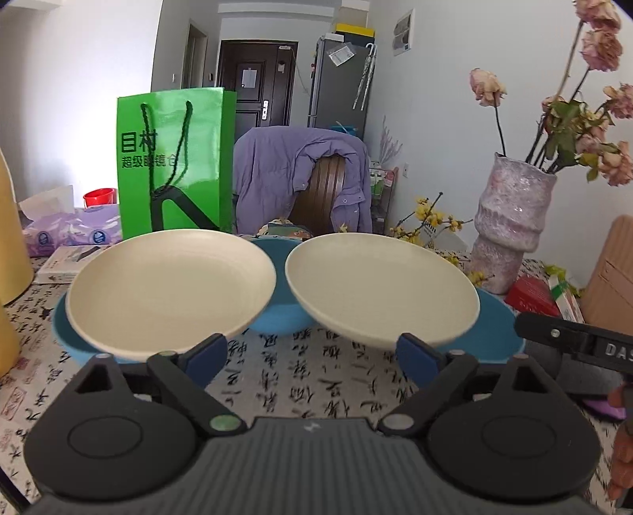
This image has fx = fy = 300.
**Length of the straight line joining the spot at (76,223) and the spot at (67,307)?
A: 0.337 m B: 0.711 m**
A

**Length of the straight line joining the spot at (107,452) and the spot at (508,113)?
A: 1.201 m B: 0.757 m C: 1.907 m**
A

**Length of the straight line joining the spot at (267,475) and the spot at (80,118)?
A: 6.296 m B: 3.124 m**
B

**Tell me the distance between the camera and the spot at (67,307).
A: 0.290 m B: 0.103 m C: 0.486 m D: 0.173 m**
D

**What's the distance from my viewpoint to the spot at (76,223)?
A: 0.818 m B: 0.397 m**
B

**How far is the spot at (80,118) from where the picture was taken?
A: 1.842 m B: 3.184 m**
A

